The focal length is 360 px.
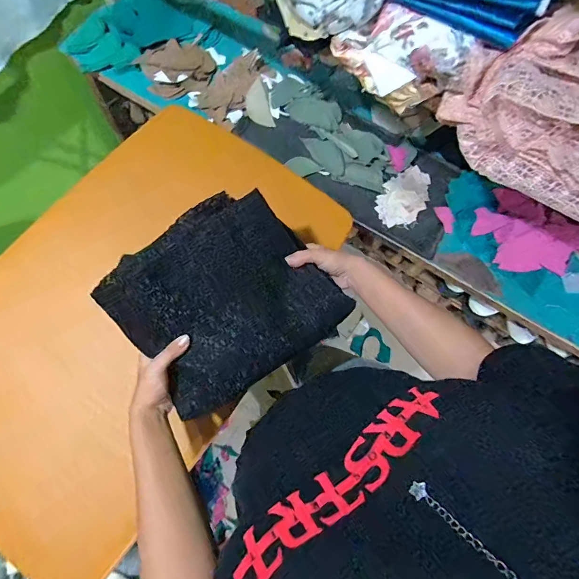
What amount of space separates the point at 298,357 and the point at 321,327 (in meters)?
0.051

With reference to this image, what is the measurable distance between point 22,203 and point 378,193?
44.71 inches

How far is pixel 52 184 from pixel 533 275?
1430 millimetres

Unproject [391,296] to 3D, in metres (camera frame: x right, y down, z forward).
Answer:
(0.131, 0.008, 0.482)

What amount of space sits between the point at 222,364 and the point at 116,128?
98.6 cm

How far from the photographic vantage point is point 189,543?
0.366 m

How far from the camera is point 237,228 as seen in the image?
47.4 centimetres

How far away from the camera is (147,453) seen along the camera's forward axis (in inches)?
16.19

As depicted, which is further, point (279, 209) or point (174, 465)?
point (279, 209)

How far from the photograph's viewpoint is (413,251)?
2.639 ft

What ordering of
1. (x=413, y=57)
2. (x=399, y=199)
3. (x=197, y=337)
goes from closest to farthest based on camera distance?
(x=197, y=337) → (x=413, y=57) → (x=399, y=199)

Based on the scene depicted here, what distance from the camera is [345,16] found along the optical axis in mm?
518

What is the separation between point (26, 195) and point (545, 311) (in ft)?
4.878

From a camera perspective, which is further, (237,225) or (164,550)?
(237,225)

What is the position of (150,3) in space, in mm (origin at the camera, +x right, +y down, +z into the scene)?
(-347, -713, 844)

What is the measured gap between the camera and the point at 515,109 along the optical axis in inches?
19.97

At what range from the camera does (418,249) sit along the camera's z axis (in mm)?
800

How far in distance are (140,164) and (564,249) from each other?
89.7cm

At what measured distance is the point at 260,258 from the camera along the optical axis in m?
0.479

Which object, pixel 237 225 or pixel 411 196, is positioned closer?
pixel 237 225

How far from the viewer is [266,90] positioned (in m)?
0.835

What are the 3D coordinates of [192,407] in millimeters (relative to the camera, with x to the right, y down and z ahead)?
(-124, 146, 461)

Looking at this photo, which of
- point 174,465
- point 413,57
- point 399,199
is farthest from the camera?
point 399,199
